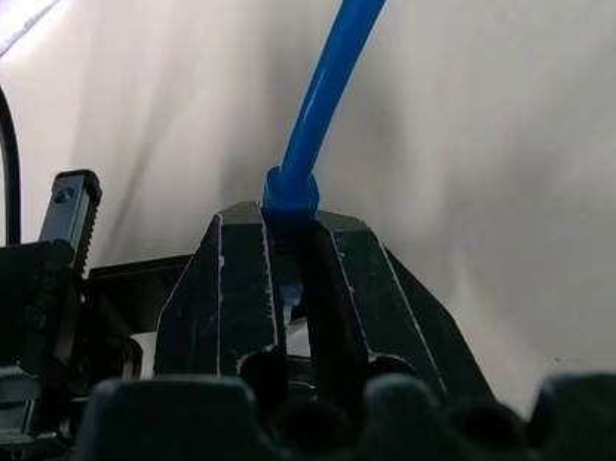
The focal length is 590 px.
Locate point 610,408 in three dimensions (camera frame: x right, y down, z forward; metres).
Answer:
(0.029, 0.017, 0.060)

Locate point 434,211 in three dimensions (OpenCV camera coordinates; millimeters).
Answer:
(30, -5, 146)

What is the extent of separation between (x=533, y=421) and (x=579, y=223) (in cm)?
7.1

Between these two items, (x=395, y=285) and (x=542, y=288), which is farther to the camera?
(x=542, y=288)

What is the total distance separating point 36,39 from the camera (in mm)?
358

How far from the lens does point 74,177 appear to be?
15.4cm

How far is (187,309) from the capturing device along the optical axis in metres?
0.07

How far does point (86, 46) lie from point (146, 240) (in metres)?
0.14

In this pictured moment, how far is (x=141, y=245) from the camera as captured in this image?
0.728ft

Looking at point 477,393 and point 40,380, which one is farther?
point 40,380

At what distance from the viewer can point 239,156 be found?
197 mm

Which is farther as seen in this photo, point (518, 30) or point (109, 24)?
point (109, 24)

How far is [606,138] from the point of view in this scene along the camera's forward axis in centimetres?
12.4

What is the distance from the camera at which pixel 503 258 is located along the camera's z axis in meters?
0.13

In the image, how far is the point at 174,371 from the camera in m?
0.07

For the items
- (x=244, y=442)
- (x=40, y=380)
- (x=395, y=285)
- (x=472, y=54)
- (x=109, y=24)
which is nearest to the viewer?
(x=244, y=442)

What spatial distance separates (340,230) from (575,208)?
2.13 inches

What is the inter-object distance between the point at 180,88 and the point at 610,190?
163mm

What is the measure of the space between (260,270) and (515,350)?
7.0cm

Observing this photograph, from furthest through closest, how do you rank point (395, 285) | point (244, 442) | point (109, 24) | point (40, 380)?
point (109, 24) > point (40, 380) > point (395, 285) > point (244, 442)

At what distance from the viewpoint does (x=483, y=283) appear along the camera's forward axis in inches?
5.25

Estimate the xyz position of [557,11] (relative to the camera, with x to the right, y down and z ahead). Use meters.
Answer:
(0.056, -0.050, 0.139)
